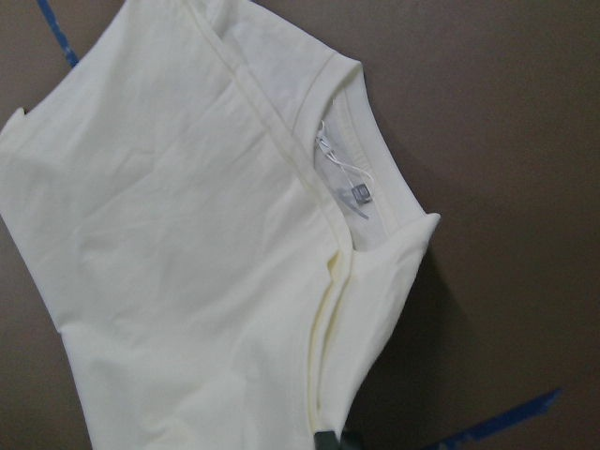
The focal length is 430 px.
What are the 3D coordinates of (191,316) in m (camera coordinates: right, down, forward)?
(-0.089, 0.076, 0.354)

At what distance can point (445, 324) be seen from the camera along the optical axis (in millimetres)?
309

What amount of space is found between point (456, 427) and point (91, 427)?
0.986ft

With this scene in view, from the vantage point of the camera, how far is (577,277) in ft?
0.93

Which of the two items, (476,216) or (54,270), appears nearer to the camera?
(476,216)

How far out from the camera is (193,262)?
1.171 ft

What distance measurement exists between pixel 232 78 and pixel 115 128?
0.12m

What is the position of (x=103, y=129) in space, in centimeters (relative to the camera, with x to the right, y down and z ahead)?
(-17.8, -8.5, 39.1)

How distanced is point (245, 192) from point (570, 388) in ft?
0.87

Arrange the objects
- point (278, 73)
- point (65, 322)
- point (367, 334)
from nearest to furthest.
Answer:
point (367, 334), point (278, 73), point (65, 322)

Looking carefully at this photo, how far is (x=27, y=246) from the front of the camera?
41.8 cm

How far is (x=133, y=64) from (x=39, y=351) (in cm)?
29.0

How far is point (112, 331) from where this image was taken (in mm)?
376

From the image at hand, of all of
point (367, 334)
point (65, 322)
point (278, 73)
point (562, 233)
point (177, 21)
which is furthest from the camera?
point (65, 322)

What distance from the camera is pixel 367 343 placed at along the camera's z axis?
0.698 ft

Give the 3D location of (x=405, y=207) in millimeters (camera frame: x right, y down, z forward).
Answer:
(75, -11, 310)

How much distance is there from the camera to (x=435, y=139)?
31.0 centimetres

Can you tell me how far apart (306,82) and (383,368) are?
22.5 centimetres

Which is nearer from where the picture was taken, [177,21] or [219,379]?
[219,379]

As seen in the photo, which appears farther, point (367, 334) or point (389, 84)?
point (389, 84)

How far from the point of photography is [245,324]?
0.33 meters

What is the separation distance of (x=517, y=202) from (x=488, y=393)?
0.13 m

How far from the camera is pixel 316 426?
7.94 inches
